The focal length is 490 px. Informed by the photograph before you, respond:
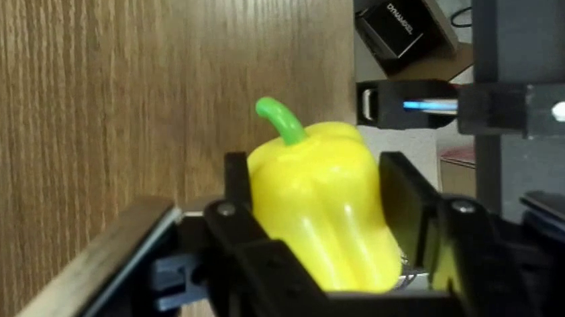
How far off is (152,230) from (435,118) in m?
0.162

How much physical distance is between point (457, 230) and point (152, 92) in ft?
0.416

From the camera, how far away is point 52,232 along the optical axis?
7.42 inches

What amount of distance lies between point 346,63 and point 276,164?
0.081m

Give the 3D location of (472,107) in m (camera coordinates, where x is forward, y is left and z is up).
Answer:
(0.181, -0.067, 0.018)

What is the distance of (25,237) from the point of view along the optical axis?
0.186 m

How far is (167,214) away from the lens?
11.9 cm

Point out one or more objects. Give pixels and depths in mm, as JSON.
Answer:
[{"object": "green stem", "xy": [285, 124], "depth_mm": 169}]

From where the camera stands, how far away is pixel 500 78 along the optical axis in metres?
0.220

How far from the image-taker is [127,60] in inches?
7.37

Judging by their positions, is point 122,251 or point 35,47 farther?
point 35,47

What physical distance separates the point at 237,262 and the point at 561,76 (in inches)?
7.53

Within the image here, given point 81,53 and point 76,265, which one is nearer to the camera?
point 76,265

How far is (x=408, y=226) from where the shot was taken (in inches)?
5.84

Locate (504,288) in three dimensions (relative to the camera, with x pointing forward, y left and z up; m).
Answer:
(0.094, -0.040, -0.023)

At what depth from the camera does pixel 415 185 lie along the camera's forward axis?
0.481 feet

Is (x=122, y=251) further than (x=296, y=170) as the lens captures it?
No

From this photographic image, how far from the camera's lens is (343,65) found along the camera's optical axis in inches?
8.67
